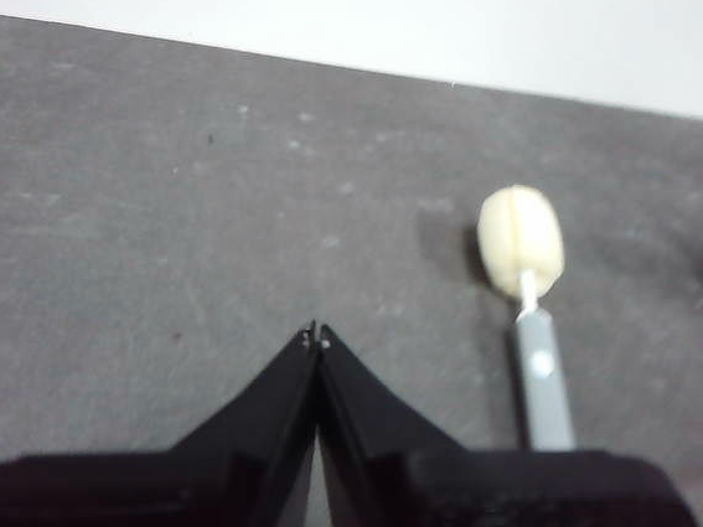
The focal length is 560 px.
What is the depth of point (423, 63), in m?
0.759
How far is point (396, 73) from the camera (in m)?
0.765
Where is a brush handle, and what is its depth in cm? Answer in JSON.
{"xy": [549, 424], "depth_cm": 27.6}
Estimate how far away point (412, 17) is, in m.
0.723
